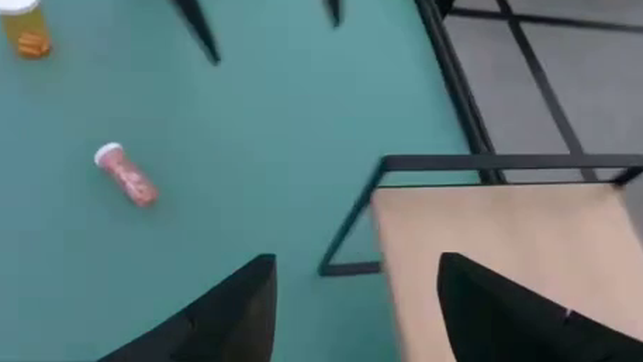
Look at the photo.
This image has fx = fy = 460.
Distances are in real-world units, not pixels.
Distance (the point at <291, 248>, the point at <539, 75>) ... 197.3 centimeters
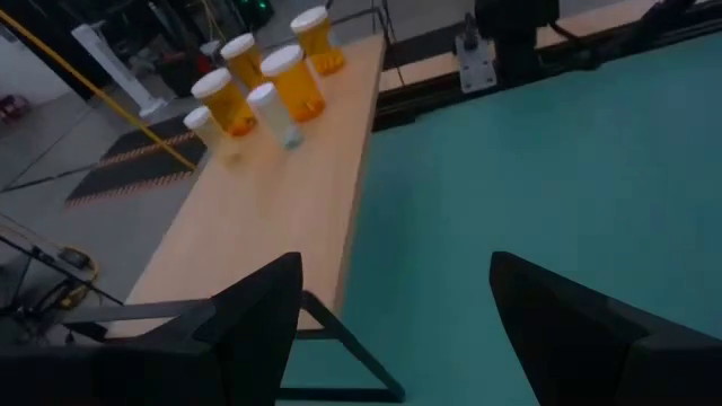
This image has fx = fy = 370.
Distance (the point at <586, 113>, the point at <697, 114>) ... 10.4 centimeters
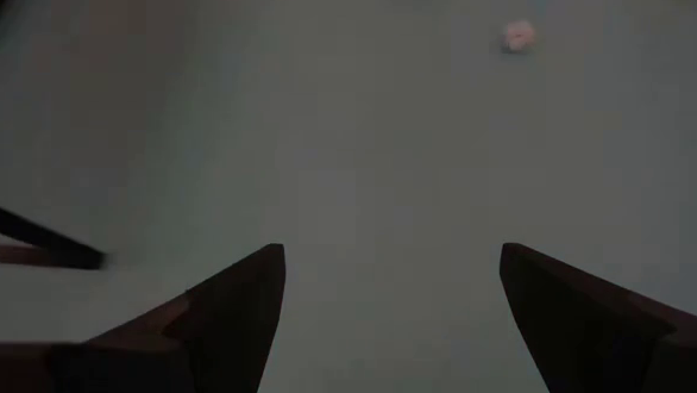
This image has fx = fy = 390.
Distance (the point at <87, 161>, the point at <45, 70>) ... 11.4 centimeters
